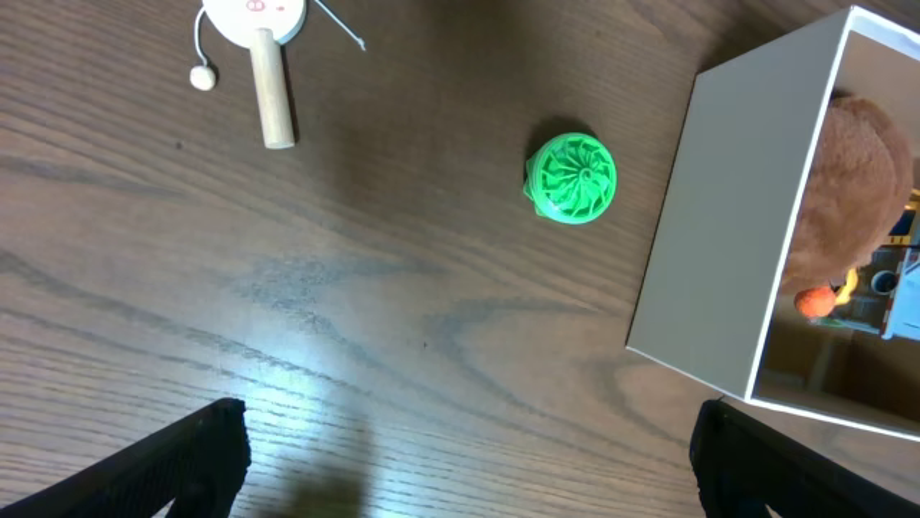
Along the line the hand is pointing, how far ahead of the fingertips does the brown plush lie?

In the pointing direction, the distance still to close between the jaws and the brown plush is 6.2 inches.

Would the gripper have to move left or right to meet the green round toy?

Relative to my fingers, the green round toy is on my right.

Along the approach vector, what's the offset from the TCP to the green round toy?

In the pointing direction, the distance still to close between the jaws and the green round toy is 7.2 inches.

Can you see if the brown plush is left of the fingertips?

no

